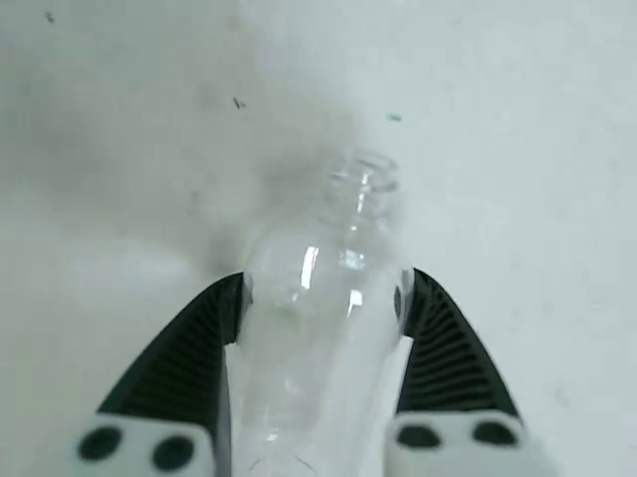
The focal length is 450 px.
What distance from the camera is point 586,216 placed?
14.2 cm

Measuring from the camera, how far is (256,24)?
115 millimetres

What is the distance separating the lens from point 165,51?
0.115 metres

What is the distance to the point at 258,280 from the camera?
13.3 cm

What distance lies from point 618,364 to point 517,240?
7.1 cm

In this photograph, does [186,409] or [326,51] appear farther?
[326,51]

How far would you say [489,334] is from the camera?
0.515ft

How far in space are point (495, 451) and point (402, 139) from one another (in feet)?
0.275

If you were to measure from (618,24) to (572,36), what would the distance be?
1.3 cm

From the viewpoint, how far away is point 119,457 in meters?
0.069

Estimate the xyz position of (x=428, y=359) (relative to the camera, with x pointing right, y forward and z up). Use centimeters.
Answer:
(2.3, 10.0, -2.7)

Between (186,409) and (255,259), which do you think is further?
(255,259)

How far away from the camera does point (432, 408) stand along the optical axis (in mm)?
88

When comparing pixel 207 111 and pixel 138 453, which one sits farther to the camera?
pixel 207 111

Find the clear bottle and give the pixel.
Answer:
(318, 299)

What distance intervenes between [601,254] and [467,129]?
65mm

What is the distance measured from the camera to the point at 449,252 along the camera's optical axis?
0.143m

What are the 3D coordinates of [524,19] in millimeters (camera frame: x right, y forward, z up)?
(52, 119, 58)
